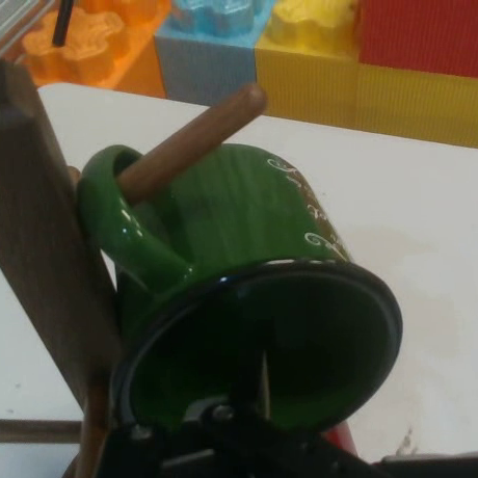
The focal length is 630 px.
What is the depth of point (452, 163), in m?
0.587
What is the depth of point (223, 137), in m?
0.166
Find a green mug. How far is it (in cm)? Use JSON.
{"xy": [233, 264], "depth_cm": 17.4}
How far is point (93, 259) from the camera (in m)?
0.180
